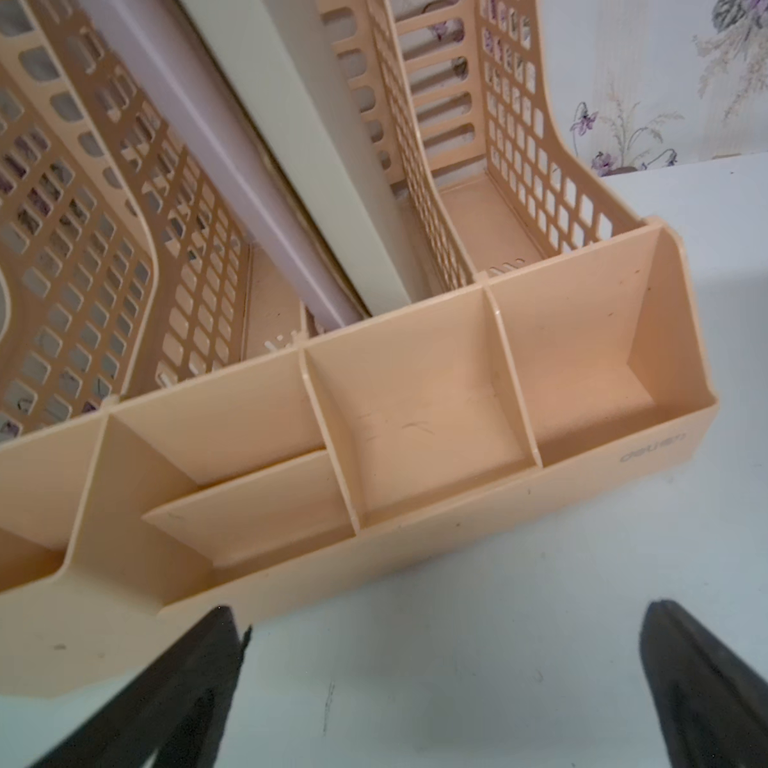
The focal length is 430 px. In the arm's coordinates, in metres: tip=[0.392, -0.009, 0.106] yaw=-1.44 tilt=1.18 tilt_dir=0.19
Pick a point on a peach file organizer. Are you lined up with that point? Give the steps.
Peach file organizer: pixel (438, 519)
Spot straight below the gripper: (479, 691)
Error right in the picture ≈ -0.012 m
Error up in the picture ≈ 0.052 m
Picture right, in the arm's axes = (cos(yaw), sin(yaw)) = (cos(-1.44), sin(-1.44)) = (0.130, -0.991)
Picture up, in the arm's axes = (-sin(yaw), cos(yaw)) = (0.991, 0.130)
Move = error right × picture right + error up × picture up = -0.012 × (0.130, -0.991) + 0.052 × (0.991, 0.130) = (0.050, 0.019) m
Goal = tip + move = (0.392, -0.009) + (0.050, 0.019) = (0.442, 0.010) m
Distance to move = √(0.050² + 0.019²) = 0.053 m
Lined up (within 0.02 m)? 0.053 ≥ 0.02, so no
